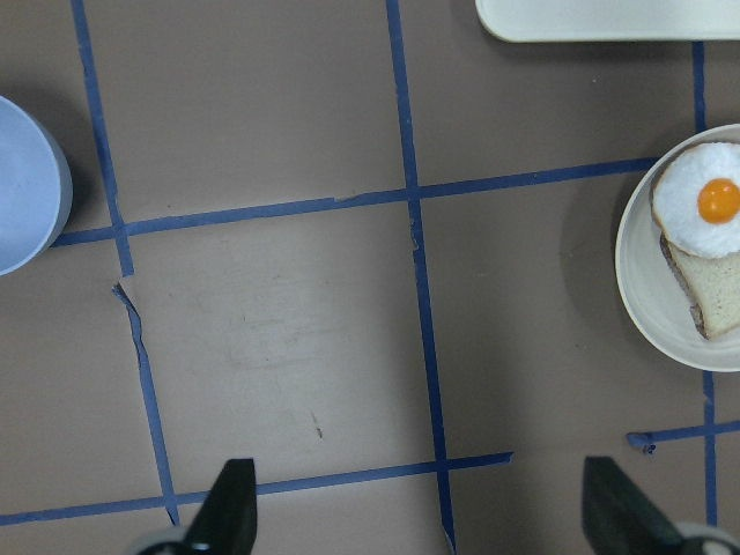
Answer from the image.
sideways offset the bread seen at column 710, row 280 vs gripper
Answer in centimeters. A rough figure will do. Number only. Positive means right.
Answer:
26
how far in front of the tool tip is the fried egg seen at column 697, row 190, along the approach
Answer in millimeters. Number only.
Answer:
270
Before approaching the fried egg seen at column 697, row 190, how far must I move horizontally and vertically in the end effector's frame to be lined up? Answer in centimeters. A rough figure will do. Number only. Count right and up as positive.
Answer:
(24, 10)
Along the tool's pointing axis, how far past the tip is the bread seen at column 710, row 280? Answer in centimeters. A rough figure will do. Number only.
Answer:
28
